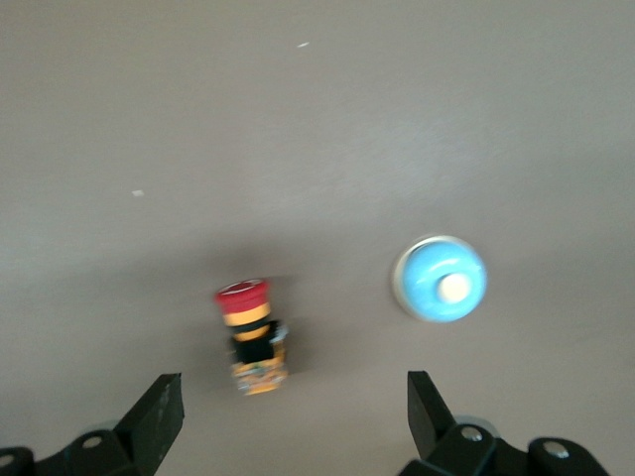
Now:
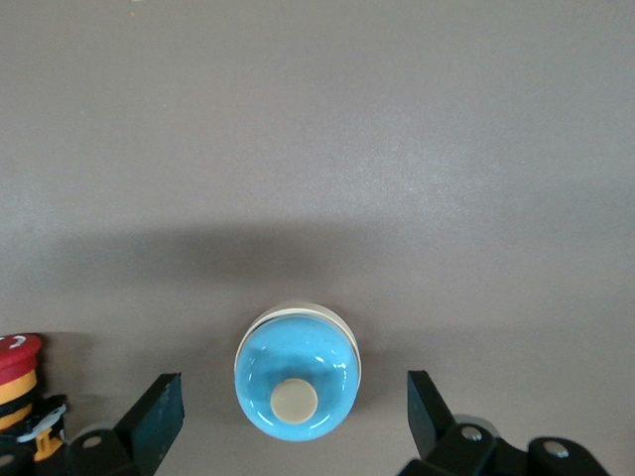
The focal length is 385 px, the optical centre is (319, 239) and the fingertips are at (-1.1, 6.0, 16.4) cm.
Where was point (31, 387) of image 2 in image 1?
[265, 313]
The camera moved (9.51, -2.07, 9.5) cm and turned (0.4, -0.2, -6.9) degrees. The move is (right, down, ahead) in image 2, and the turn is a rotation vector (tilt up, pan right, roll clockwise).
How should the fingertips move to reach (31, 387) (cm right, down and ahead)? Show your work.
Same point in image 1: (265, 313)
Lens distortion: small
Corrected for the turn = (265, 313) rotated by (-0.4, 0.2, 6.9) degrees = (258, 309)
Parallax in x = 258 − 31 = 227 px
Pixels from centre = 258 − 319 = -61 px
Depth = (focal length × move right − pixels from centre × move ahead) / parallax = (385 × 9.51 − (-61) × 9.5) / 227 = (3661.35 − (-579.5)) / 227 = 4240.85 / 227 = 18.7 cm
Right of the camera ≈ -14.2 cm
Down from the camera ≈ 7.3 cm
Offset = (right, down, depth) − fingertips = (-14.2, 7.3, 18.7) − (-1.1, 6.0, 16.4) = (-13.1, 1.3, 2.3) cm
If I closed now, would that point be between the fingertips? no
